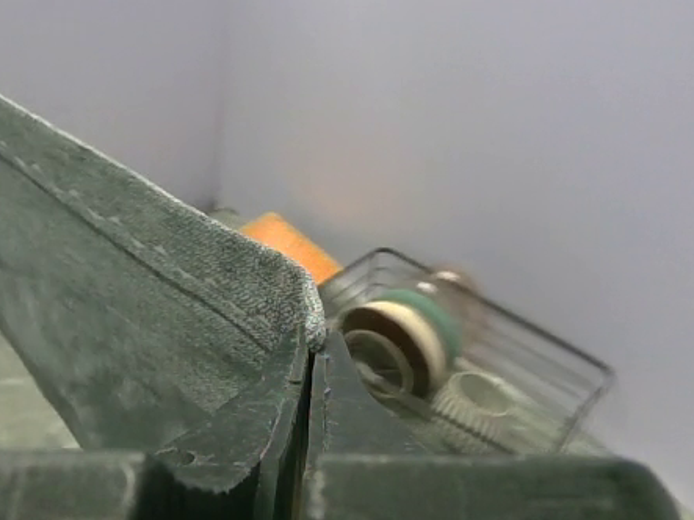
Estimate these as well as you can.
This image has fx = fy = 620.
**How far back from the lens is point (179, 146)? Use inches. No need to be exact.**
Roughly 45 inches from the viewpoint.

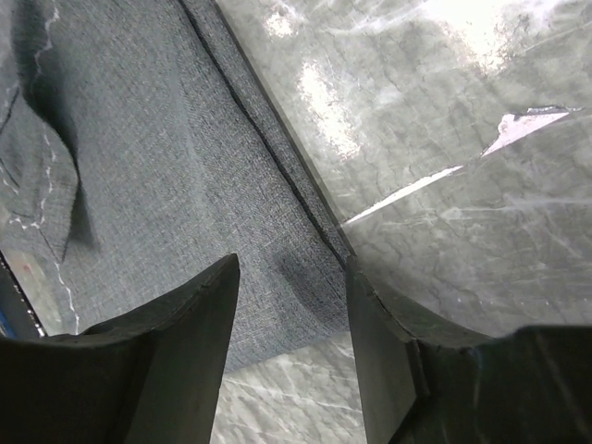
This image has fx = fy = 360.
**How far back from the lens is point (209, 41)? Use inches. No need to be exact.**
Roughly 7 inches from the viewpoint.

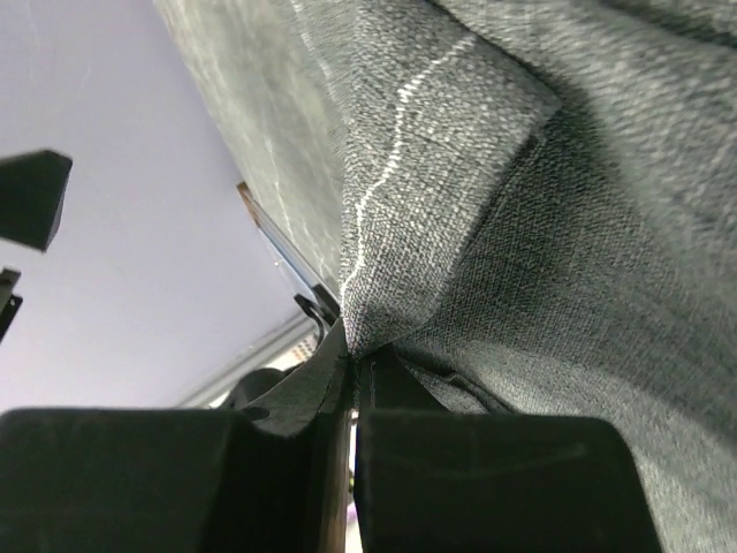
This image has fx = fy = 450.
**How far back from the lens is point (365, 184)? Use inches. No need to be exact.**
Roughly 4 inches from the viewpoint.

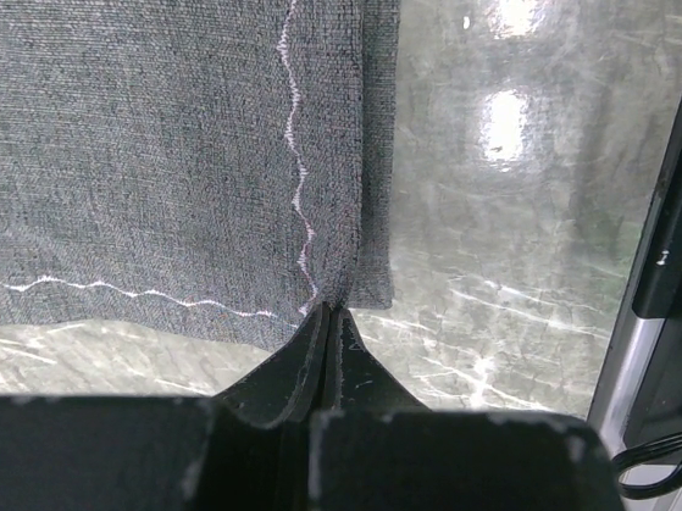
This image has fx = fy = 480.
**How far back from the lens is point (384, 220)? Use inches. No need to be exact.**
Roughly 7 inches from the viewpoint.

